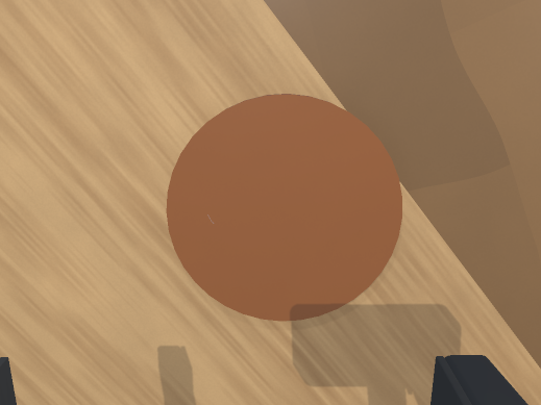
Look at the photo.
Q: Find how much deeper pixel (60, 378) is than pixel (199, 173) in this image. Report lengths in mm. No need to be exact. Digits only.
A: 30
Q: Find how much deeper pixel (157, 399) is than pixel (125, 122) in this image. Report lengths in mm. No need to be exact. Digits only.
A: 33
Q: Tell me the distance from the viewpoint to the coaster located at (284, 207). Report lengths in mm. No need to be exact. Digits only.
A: 196
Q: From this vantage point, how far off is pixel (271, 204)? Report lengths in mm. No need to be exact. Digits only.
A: 196
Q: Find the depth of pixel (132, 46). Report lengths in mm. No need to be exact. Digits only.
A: 185
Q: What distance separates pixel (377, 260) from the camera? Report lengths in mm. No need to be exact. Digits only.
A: 202
